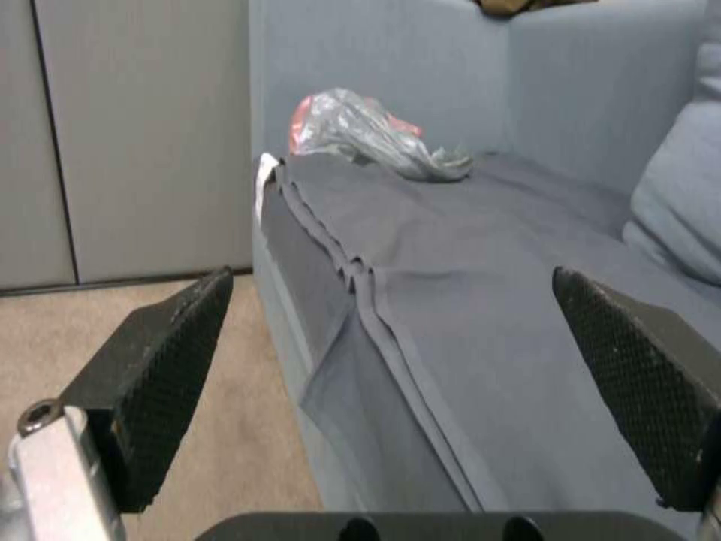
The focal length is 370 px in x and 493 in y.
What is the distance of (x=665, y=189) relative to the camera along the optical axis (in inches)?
18.31

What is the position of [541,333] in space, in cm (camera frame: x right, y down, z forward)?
(12.6, 3.5, 25.6)

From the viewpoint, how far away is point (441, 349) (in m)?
0.232

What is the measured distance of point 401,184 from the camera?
59.7 centimetres

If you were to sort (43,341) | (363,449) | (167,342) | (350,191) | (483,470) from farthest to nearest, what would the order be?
1. (43,341)
2. (350,191)
3. (363,449)
4. (483,470)
5. (167,342)

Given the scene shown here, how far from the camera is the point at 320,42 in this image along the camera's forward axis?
0.838m

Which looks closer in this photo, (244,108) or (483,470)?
(483,470)

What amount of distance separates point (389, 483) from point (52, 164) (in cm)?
102.5

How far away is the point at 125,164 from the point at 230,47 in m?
0.348

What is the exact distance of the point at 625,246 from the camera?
48.5 centimetres

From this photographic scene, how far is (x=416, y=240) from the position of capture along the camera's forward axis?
1.222 feet

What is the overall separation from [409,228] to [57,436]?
0.361 metres

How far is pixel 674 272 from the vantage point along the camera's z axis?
440mm

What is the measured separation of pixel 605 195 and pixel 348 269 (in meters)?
0.659

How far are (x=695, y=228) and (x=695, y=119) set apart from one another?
0.416 ft

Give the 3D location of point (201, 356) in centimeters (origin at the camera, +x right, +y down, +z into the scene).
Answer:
(-4.4, 1.8, 9.9)

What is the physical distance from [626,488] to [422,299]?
5.66 inches

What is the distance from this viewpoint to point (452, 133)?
1008mm

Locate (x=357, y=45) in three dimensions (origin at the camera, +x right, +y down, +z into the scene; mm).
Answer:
(-9, -399, 872)

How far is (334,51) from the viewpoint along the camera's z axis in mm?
854

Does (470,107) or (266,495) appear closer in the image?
(266,495)

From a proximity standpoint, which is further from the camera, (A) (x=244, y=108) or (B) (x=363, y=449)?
(A) (x=244, y=108)

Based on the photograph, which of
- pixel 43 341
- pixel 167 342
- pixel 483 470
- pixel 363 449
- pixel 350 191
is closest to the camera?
pixel 167 342
